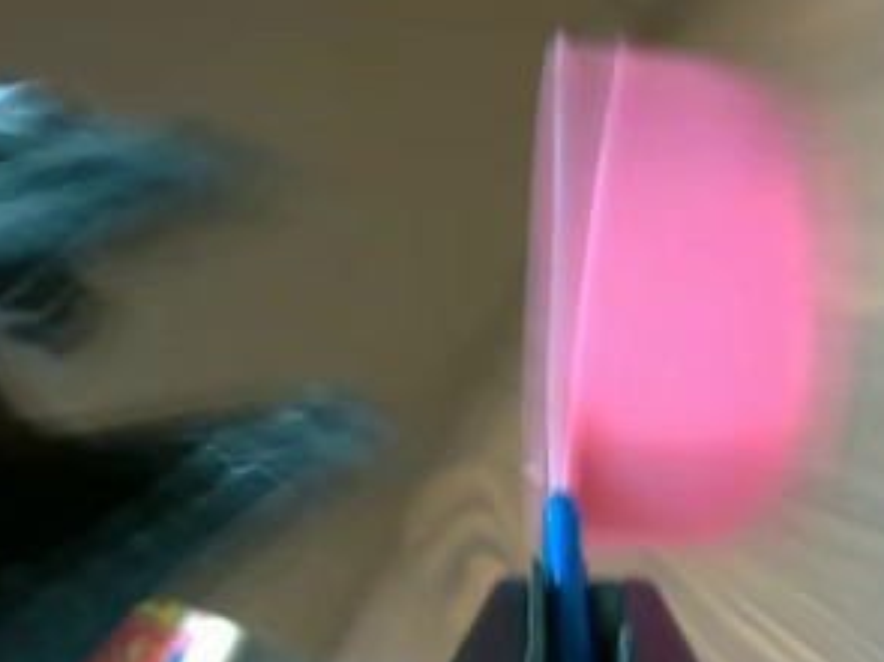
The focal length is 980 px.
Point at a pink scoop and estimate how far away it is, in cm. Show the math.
Position in the image: (672, 348)
Endpoints: (677, 55), (677, 540)
Span in the image = 540 - 55 = 485 px
Physical span ≈ 5.5 cm
Distance = focal length × physical span / span in the image = 980 × 5.5 / 485 = 11.1 cm
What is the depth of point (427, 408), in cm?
87.2
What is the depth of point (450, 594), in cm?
69.7
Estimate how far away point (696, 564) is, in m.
0.451
